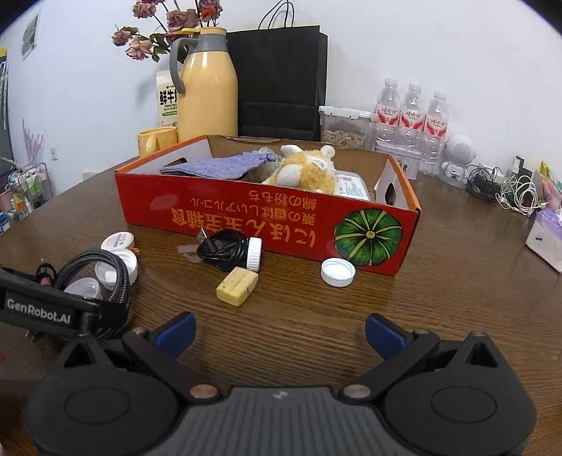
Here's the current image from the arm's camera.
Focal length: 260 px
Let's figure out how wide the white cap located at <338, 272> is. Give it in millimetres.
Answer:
Approx. 30 millimetres.
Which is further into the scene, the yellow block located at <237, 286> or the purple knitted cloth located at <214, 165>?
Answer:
The purple knitted cloth.
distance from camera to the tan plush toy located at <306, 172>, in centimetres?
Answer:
Approx. 20.7 centimetres.
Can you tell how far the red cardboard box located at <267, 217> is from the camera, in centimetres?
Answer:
Approx. 23.2 centimetres.
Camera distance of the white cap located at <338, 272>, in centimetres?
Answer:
Approx. 22.1 centimetres.
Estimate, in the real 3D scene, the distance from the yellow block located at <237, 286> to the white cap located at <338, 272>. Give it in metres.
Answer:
Approx. 0.086 metres.
